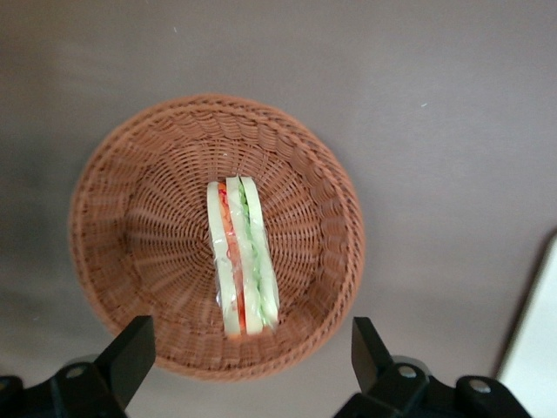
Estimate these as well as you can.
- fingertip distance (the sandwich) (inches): 5.0
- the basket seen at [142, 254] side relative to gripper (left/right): left
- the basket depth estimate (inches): 15.0
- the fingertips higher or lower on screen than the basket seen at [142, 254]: lower
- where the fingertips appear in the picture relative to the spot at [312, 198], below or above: below
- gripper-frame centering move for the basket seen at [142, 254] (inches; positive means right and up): (-5.6, -1.2)
